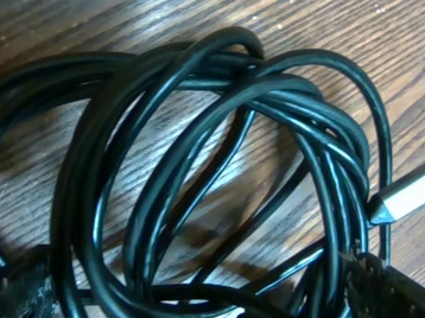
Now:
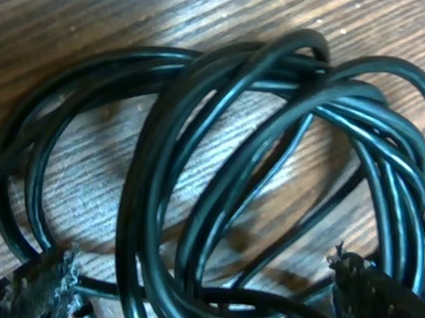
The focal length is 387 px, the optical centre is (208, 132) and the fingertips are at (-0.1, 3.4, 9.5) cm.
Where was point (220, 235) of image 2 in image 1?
[170, 233]
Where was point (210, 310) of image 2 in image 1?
[162, 308]
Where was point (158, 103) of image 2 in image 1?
[91, 108]
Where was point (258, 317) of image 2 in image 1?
[211, 311]
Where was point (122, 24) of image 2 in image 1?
[54, 31]
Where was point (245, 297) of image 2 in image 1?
[195, 292]
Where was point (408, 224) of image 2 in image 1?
[351, 209]
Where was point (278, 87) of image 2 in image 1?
[211, 84]
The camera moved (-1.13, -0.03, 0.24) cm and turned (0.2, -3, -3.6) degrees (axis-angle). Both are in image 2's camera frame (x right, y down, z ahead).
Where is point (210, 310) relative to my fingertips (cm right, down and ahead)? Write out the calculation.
Match in image 1: (162, 308)
Lens distortion: small
Corrected for the turn = (162, 308) rotated by (-0.2, 3, 3.6) degrees = (171, 306)
Shift in x = 171 - 210 = -39 px
Pixels from centre = 171 - 208 = -37 px
Depth = (focal length * move right - pixels from centre * move ahead) / shift = (387 * (-1.13) - (-37) * 0.24) / (-39) = (-437.31 - (-8.88)) / (-39) = -428.43 / (-39) = 11.0 cm
Right of the camera = (x - centre x) * depth / focal length = (210 - 208) * 11.0 / 387 = 0.1 cm
Down from the camera = (y - centre y) * depth / focal length = (310 - 132) * 11.0 / 387 = 5.1 cm
Offset = (right, down, depth) - fingertips = (0.1, 5.1, 11.0) - (-0.1, 3.4, 9.5) = (0.2, 1.7, 1.5) cm
Between the fingers? no
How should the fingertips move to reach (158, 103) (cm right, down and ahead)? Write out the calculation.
Match in image 1: (91, 108)
Lens distortion: small
Corrected for the turn = (91, 108) rotated by (-0.2, 3, 3.6) degrees = (114, 103)
Shift in x = 114 - 158 = -44 px
Pixels from centre = 114 - 208 = -94 px
Depth = (focal length * move right - pixels from centre * move ahead) / shift = (387 * (-1.13) - (-94) * 0.24) / (-44) = (-437.31 - (-22.56)) / (-44) = -414.75 / (-44) = 9.4 cm
Right of the camera = (x - centre x) * depth / focal length = (158 - 208) * 9.4 / 387 = -1.2 cm
Down from the camera = (y - centre y) * depth / focal length = (103 - 132) * 9.4 / 387 = -0.7 cm
Offset = (right, down, depth) - fingertips = (-1.2, -0.7, 9.4) - (-0.1, 3.4, 9.5) = (-1.1, -4.1, -0.1) cm
Between the fingers? no
